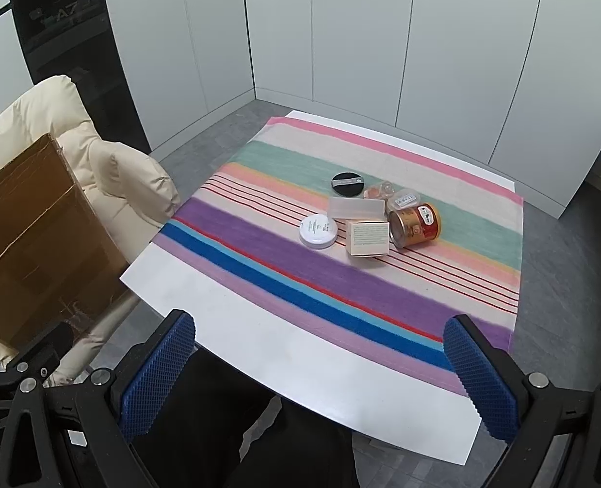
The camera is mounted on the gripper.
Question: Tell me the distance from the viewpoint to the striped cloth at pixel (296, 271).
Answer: 0.411 m

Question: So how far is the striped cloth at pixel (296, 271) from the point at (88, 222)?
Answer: 0.302 m

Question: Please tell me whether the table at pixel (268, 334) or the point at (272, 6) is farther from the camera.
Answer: The point at (272, 6)

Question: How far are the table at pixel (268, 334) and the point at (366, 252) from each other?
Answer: 0.161 m

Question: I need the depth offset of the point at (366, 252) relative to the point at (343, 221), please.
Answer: -0.082 m

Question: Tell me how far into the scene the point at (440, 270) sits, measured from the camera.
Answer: 0.397 m

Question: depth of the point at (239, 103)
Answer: 1.600 m

